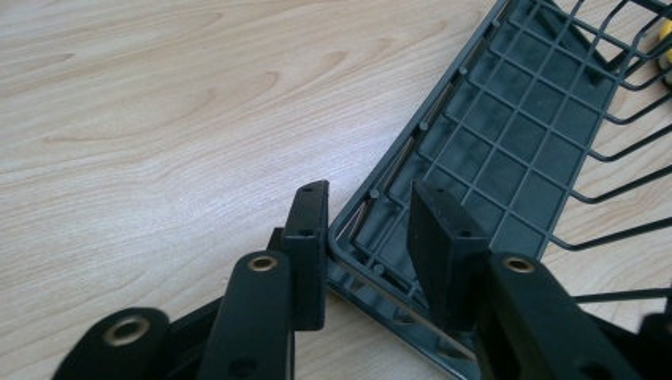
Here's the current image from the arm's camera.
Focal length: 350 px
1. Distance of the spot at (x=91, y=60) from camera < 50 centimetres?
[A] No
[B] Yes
[B] Yes
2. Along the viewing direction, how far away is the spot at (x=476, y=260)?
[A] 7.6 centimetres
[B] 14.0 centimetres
[A] 7.6 centimetres
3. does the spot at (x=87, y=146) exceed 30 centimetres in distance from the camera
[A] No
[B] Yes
[A] No
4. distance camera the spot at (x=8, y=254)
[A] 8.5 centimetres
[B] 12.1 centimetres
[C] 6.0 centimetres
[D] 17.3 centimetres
[D] 17.3 centimetres
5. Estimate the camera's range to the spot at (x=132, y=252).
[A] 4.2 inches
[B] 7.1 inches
[B] 7.1 inches
